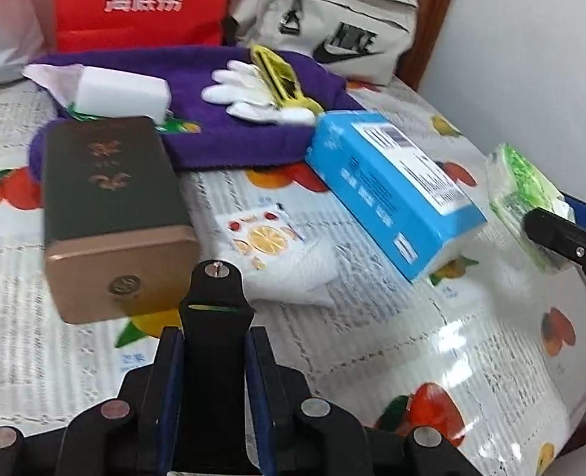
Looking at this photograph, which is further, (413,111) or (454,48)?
(454,48)

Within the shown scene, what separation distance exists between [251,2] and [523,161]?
44.5 cm

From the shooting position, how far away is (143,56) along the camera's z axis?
0.384m

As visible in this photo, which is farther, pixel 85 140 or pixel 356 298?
pixel 356 298

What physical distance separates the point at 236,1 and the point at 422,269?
45.0cm

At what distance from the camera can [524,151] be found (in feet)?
2.088

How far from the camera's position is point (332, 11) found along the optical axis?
487 millimetres

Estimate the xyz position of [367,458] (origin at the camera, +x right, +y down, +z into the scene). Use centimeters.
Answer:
(1.7, 4.4, 6.5)

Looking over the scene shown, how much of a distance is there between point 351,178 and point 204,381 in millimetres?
239

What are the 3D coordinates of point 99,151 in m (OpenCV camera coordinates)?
(-0.113, -0.053, 0.195)

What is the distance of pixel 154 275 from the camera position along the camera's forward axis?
0.181 metres

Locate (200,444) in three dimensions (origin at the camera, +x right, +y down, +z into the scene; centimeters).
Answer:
(-2.6, 6.4, 10.0)

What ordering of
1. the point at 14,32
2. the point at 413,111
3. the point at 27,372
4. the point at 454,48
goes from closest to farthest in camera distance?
the point at 27,372, the point at 14,32, the point at 413,111, the point at 454,48

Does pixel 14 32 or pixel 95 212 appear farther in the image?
pixel 14 32

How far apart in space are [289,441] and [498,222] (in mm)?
447

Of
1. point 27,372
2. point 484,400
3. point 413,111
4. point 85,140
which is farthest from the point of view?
point 413,111

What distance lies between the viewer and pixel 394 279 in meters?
0.292

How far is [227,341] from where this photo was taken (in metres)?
0.121

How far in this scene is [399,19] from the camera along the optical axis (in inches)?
22.40

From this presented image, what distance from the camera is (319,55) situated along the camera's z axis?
52.2 centimetres

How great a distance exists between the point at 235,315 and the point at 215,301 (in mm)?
10

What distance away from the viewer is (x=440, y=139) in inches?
21.25

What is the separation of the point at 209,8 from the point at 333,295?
1.319 ft
